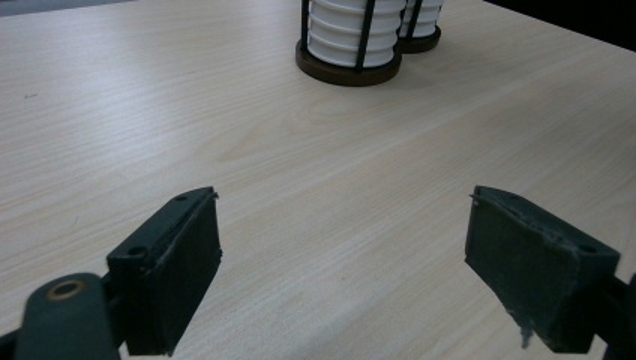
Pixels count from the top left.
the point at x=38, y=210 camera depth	17.9 cm
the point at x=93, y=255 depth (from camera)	16.2 cm
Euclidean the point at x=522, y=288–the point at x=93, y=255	18.3 cm
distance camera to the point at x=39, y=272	15.4 cm
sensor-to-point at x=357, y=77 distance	29.3 cm
